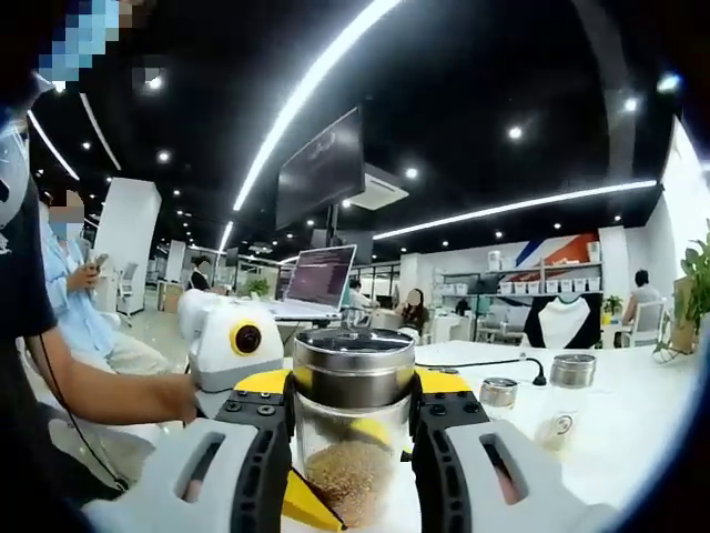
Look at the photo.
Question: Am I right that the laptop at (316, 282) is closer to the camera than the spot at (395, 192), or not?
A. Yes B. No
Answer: A

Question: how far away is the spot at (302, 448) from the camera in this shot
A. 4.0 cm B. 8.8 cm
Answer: B

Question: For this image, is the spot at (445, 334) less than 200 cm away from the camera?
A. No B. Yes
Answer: A

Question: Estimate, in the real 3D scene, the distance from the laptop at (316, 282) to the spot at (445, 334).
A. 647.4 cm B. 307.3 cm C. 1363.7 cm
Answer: B

